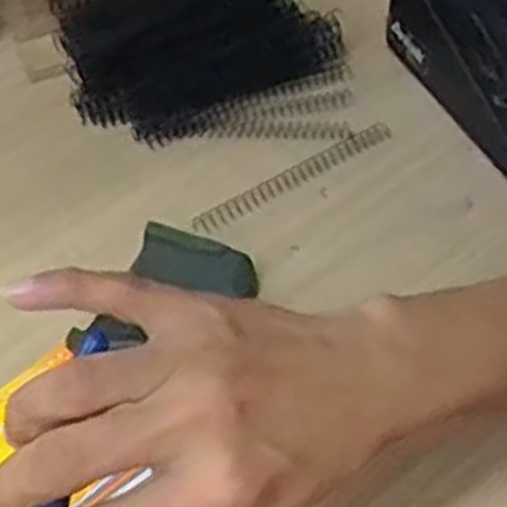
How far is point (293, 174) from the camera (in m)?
0.583
